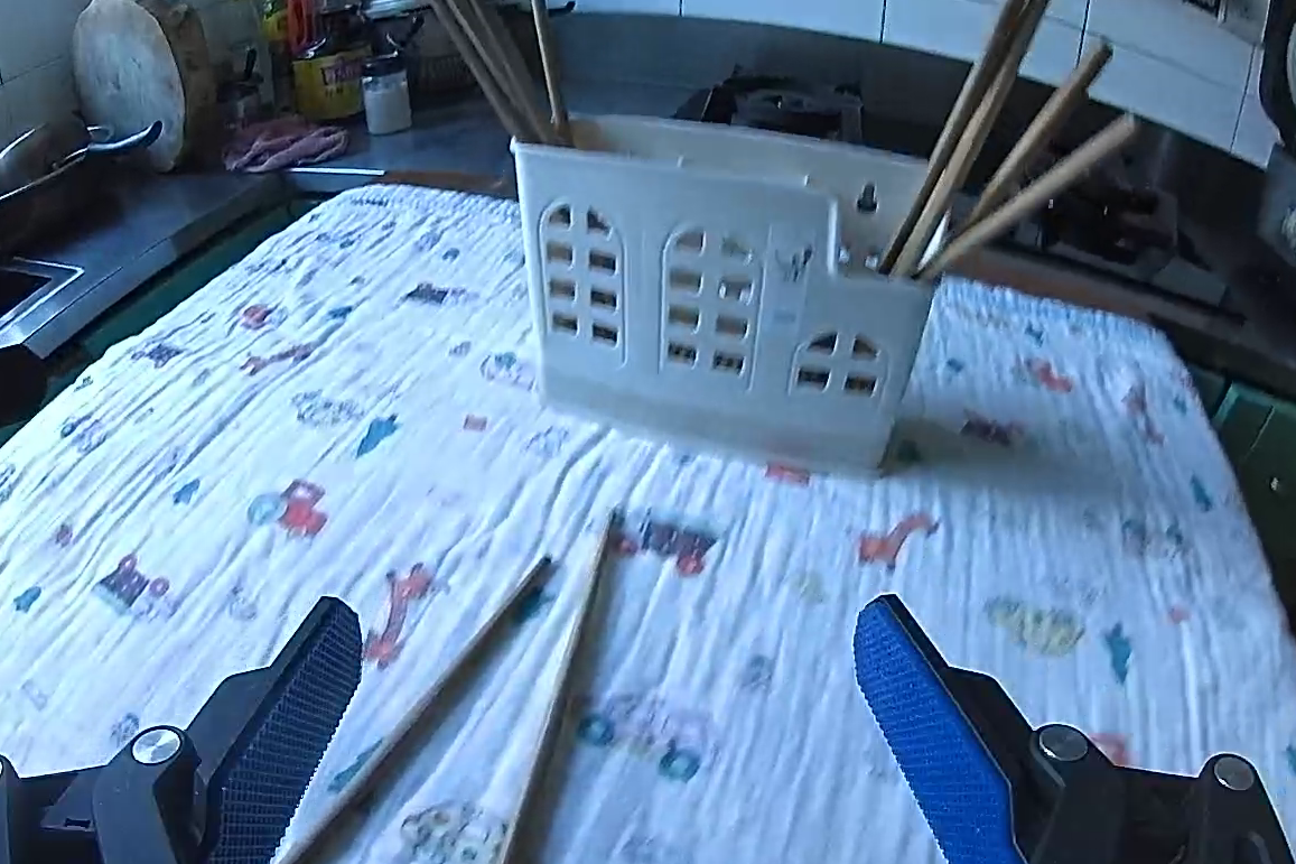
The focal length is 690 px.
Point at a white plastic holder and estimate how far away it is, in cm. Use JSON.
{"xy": [714, 302], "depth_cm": 29.6}
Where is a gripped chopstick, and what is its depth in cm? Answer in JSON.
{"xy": [607, 539], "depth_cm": 29.7}
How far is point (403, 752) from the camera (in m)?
0.219
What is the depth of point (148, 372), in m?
0.404
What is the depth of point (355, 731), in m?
0.225
